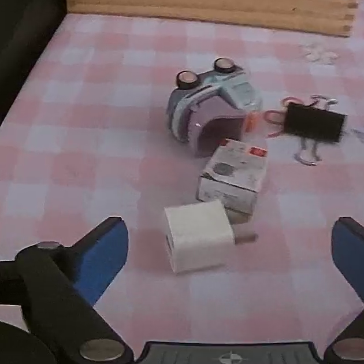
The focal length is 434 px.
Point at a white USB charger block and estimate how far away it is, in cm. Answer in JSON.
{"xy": [199, 244], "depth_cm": 19.2}
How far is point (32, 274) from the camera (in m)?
0.081
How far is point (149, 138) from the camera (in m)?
0.274
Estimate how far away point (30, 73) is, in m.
0.314
